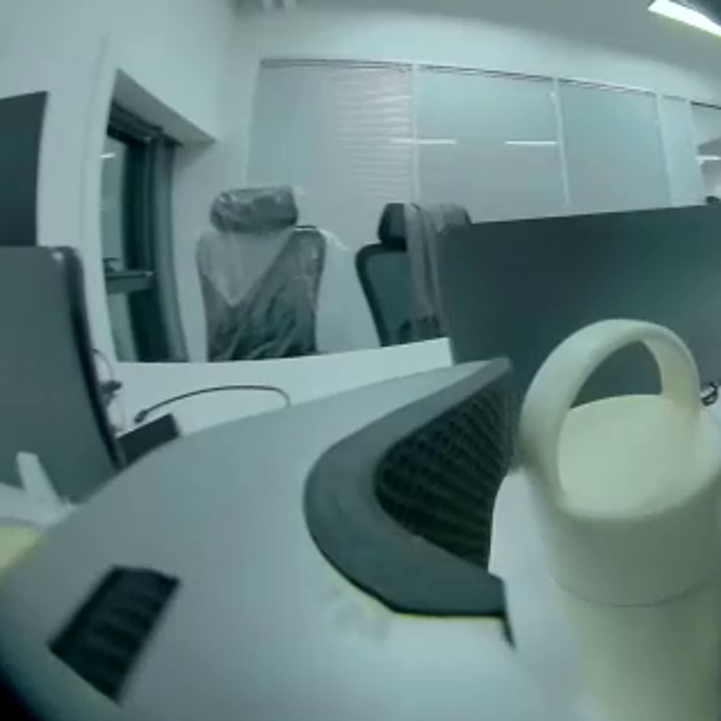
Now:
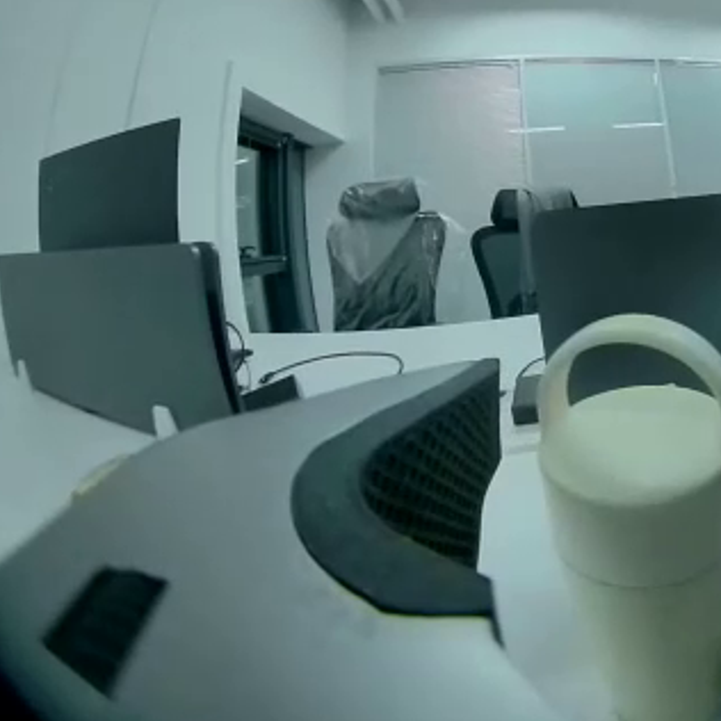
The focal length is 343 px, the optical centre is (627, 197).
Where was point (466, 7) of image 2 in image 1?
[363, 3]
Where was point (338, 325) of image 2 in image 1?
[212, 354]
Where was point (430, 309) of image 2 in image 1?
[310, 336]
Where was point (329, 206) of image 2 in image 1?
[199, 215]
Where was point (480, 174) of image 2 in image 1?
[363, 186]
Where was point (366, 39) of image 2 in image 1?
[251, 27]
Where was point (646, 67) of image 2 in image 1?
[544, 85]
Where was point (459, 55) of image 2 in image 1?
[350, 54]
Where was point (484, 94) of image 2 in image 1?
[373, 99]
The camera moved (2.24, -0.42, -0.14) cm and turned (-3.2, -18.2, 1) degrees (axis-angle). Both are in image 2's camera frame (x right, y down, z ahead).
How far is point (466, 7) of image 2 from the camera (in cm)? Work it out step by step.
In image 1: (363, 3)
Lens distortion: too large to triangulate
Depth by eye ≈ 249.9 cm
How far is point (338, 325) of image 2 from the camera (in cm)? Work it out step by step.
In image 1: (212, 354)
Lens distortion: too large to triangulate
Depth by eye ≈ 101.9 cm
